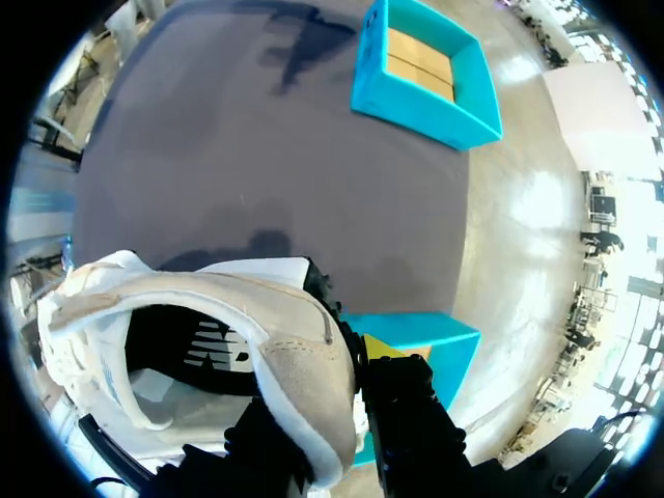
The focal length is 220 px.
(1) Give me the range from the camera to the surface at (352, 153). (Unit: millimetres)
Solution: The depth is 374 mm.
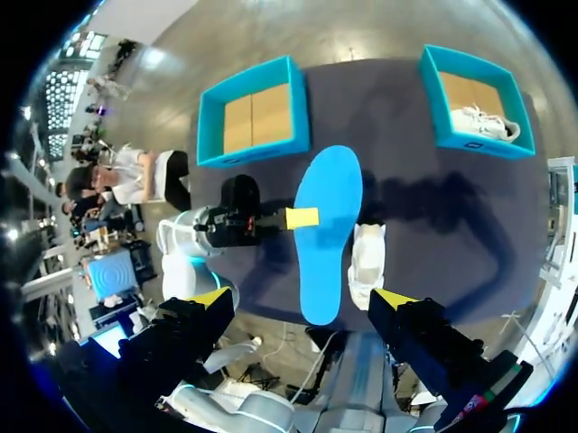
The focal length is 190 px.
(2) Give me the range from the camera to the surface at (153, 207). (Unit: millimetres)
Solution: The depth is 2202 mm.
